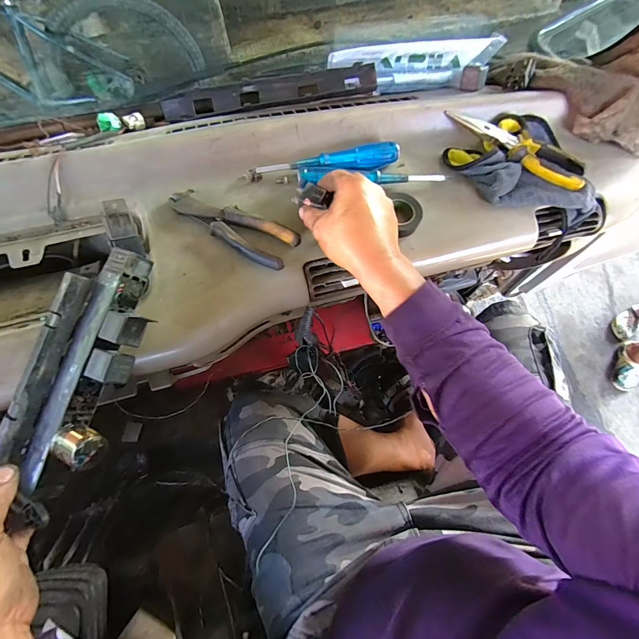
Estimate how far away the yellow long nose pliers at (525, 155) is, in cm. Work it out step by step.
Edge pixels: (452, 111), (572, 191)
Real size across the line of sight ≈ 19.3 cm
Size in pixels = √((572 - 452)² + (191 - 111)²) = 144 px
Focal length ≈ 350 px
Distance from the camera = focal length · real size / size in pixels = 350 · 19.3 / 144 = 46.9 cm
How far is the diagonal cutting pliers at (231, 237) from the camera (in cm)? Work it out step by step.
Edge pixels: (173, 194), (296, 246)
Real size across the line of sight ≈ 16.2 cm
Size in pixels = √((296 - 173)² + (246 - 194)²) = 134 px
Distance from the camera = focal length · real size / size in pixels = 350 · 16.2 / 134 = 42.3 cm
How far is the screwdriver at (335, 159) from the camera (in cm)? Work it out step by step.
Edge pixels: (256, 173), (399, 145)
Real size across the line of sight ≈ 18.9 cm
Size in pixels = √((399 - 256)² + (173 - 145)²) = 146 px
Distance from the camera = focal length · real size / size in pixels = 350 · 18.9 / 146 = 45.3 cm
